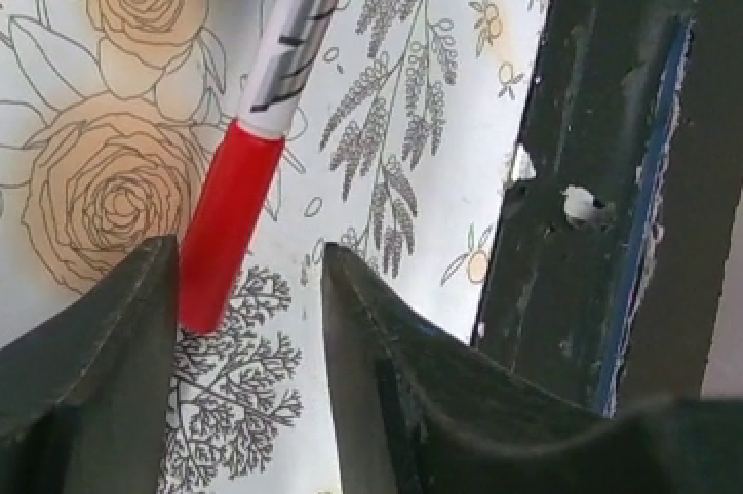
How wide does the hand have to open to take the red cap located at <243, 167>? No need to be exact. Approx. 11mm.
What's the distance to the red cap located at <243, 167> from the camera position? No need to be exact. Approx. 144mm.
